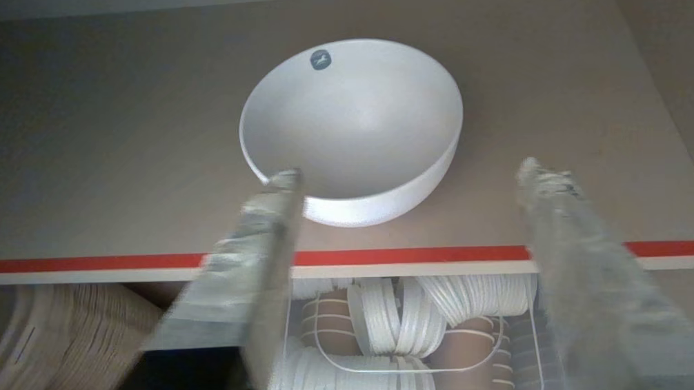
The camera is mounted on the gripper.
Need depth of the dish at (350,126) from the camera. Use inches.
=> 11.9
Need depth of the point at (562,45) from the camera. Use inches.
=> 13.5
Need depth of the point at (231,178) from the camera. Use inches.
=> 12.3
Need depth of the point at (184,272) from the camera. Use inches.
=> 10.8
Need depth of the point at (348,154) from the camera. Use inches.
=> 11.4
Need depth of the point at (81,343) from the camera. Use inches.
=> 15.5
